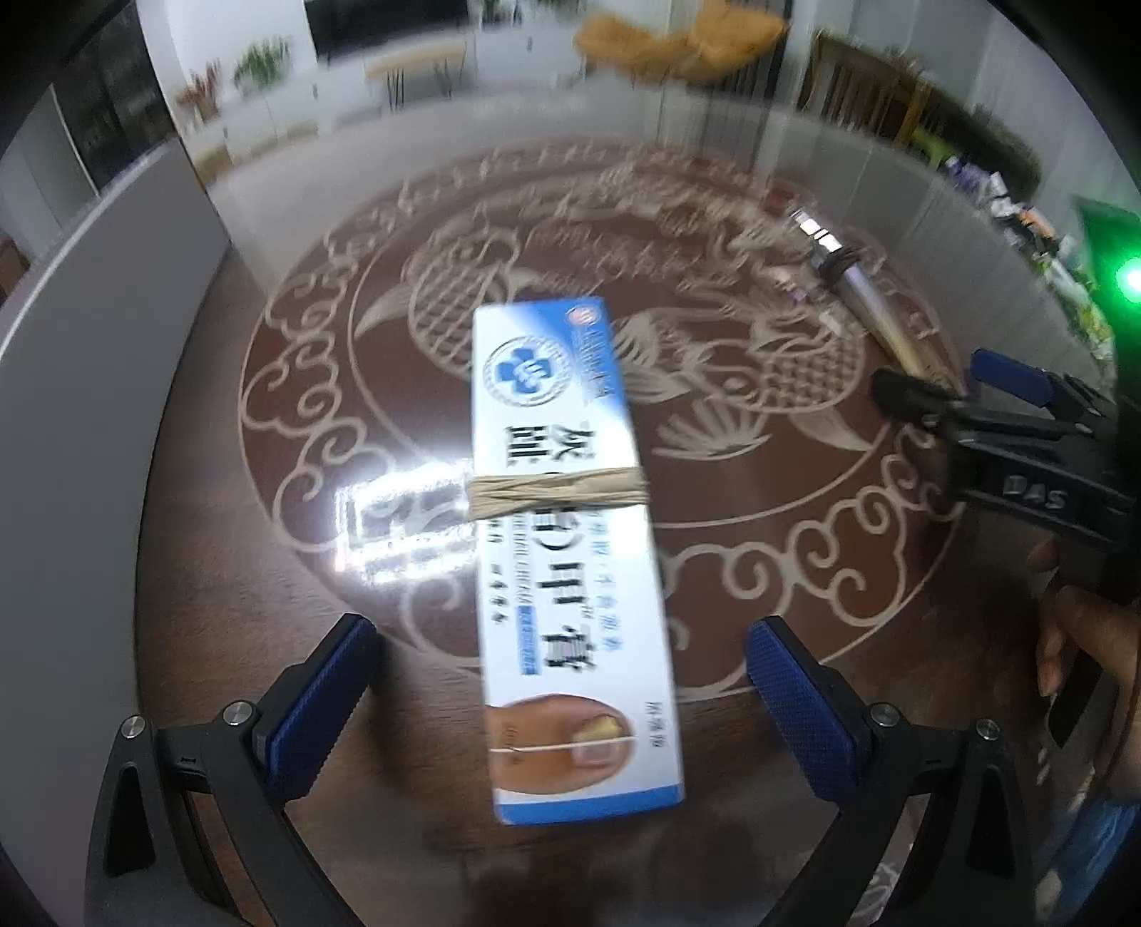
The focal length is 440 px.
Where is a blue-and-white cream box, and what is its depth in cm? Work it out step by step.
Pixel: (570, 543)
Opposite edges: (477, 568), (656, 551)
Size in the image = √((656 − 477)² + (568 − 551)²) = 180 px
True size ≈ 3.8 cm
Depth = focal length × true size / size in the image = 440 × 3.8 / 180 = 9.3 cm
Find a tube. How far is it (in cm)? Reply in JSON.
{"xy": [855, 285], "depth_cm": 15.1}
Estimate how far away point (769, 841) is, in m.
0.084
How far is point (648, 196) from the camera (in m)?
0.191
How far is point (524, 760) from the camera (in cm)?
7.6
